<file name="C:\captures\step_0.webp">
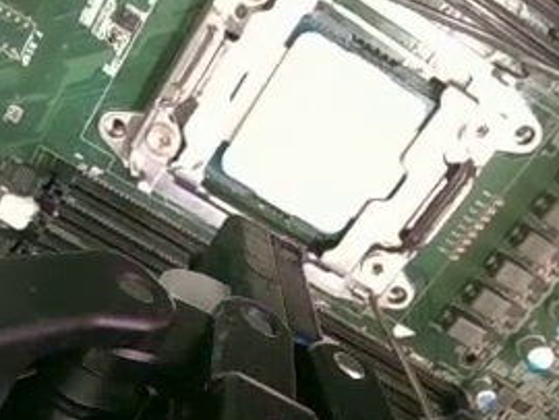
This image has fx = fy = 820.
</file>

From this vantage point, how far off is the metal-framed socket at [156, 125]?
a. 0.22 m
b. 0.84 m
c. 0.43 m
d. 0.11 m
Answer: a
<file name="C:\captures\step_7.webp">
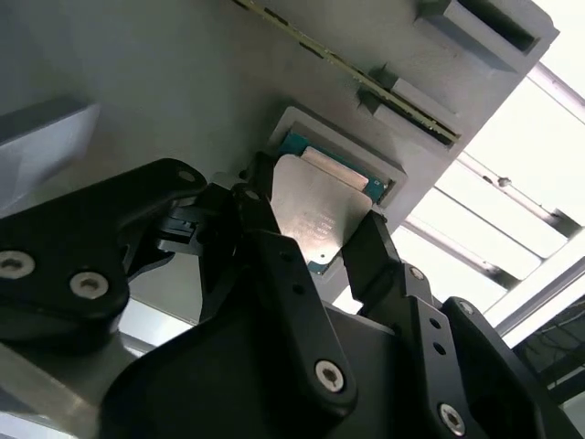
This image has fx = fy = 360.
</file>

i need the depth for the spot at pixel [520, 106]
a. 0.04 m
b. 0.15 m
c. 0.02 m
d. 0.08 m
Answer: b
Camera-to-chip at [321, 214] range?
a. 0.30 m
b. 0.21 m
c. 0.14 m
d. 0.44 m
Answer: c
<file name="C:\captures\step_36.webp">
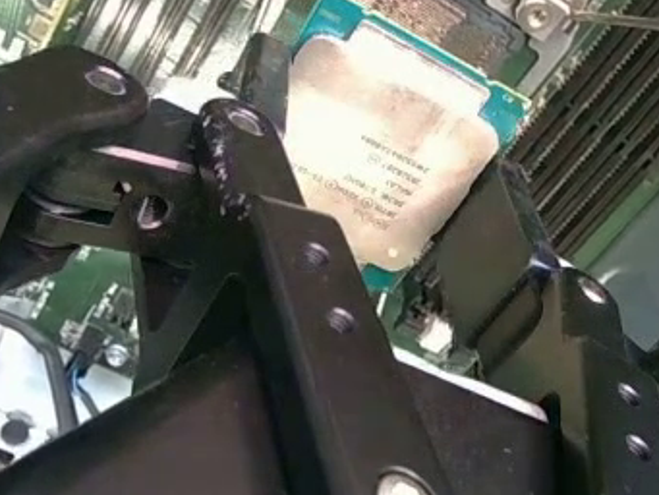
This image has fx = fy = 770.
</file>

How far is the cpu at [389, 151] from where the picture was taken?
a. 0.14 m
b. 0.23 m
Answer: a
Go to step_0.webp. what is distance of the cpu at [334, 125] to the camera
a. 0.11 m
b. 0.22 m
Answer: b
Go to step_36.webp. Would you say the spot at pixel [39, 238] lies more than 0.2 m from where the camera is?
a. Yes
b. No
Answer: b
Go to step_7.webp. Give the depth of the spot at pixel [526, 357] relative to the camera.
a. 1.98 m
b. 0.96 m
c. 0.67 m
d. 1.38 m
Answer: d
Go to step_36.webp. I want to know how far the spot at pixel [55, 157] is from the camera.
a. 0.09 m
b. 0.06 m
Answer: a
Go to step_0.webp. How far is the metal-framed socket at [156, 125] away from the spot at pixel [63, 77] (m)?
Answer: 0.03 m
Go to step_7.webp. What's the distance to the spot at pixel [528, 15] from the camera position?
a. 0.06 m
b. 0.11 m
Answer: b
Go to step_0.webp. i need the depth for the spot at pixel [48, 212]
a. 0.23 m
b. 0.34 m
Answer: a
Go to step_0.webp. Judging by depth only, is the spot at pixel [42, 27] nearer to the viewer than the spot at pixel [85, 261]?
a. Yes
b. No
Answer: b
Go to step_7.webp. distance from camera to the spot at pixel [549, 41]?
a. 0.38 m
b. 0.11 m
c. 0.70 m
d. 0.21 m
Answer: b
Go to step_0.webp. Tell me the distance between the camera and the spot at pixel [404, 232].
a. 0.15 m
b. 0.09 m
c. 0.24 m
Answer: c
